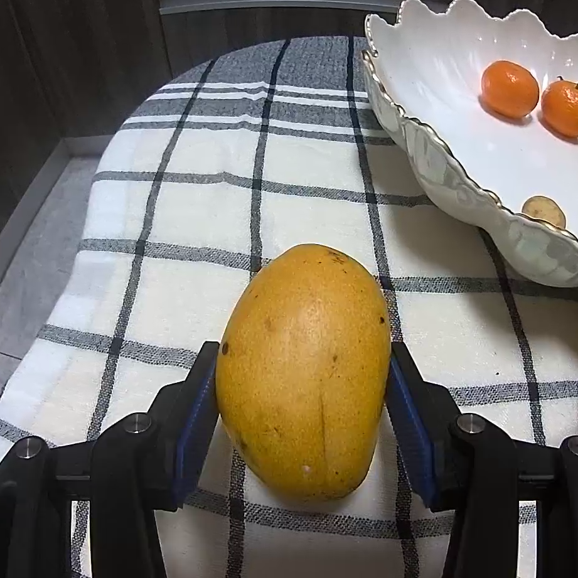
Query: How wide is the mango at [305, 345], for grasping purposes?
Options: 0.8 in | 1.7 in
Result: 1.7 in
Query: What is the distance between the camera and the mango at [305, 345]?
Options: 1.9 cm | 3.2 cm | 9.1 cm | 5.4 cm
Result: 9.1 cm
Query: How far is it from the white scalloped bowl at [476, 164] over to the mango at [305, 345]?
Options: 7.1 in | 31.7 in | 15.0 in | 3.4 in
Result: 7.1 in
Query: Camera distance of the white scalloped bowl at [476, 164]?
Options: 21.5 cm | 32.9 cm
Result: 21.5 cm
